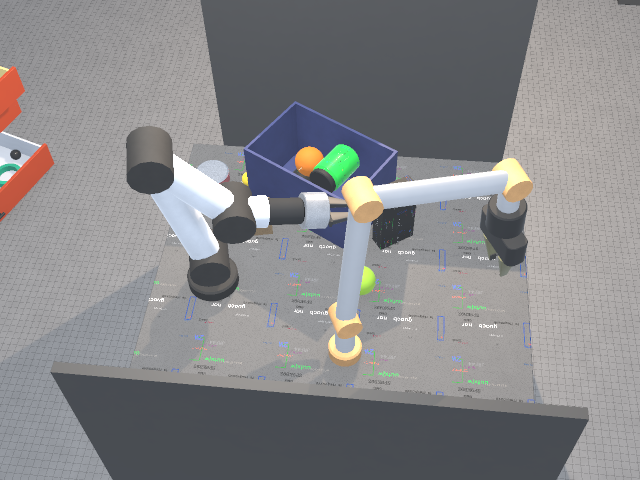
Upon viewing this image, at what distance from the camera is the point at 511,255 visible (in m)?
1.543

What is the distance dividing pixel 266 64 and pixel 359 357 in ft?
3.203

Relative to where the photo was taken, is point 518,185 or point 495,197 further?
point 495,197

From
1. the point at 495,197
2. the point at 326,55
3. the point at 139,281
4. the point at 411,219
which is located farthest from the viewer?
the point at 139,281

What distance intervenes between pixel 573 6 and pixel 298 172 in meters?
2.192

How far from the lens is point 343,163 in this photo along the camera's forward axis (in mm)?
1889

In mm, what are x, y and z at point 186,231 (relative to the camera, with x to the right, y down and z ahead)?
(-274, -17, 1660)

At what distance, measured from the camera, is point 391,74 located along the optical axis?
2.277 metres

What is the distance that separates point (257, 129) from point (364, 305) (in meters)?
0.896

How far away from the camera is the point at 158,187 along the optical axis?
60.07 inches

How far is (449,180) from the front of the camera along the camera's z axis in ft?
4.590

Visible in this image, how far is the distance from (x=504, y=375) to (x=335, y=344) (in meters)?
0.361

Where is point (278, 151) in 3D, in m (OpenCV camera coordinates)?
(-0.104, -0.222, 2.024)

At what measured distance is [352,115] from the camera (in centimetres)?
241.6

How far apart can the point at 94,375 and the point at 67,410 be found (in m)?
1.197

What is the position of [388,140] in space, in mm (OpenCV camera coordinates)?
(210, -306, 2481)

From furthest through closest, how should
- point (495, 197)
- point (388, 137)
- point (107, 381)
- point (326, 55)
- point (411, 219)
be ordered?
point (388, 137) > point (326, 55) > point (411, 219) > point (495, 197) > point (107, 381)

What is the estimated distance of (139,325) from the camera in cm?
261.1

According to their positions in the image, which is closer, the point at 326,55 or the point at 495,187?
the point at 495,187

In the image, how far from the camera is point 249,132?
251.9 cm

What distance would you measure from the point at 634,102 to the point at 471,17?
4.597 feet

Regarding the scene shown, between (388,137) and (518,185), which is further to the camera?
(388,137)

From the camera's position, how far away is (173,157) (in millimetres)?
1537
